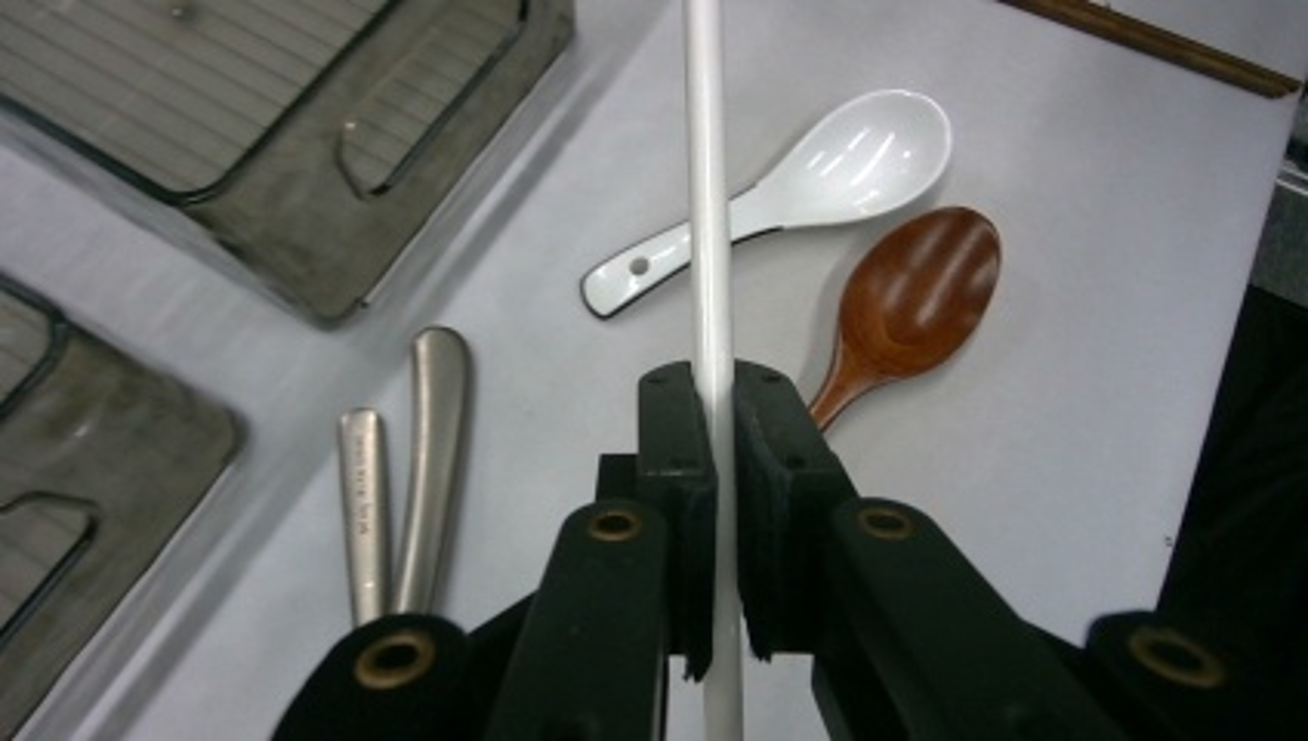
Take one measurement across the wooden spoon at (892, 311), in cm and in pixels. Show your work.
Physical size ~ 3.8 cm
Opposite edges: (854, 273), (941, 360)
Size in pixels = sqrt((941 - 854)**2 + (360 - 273)**2) = 123 px
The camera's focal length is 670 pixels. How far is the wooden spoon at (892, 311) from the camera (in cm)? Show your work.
Distance from the camera = focal length * physical size / size in pixels = 670 * 3.8 / 123 = 20.7 cm
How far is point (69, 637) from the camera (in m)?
0.172
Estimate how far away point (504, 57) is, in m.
0.214
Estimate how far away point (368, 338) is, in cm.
21.4
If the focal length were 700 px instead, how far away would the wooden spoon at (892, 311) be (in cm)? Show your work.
Distance from the camera = focal length * physical size / size in pixels = 700 * 3.8 / 123 = 21.6 cm
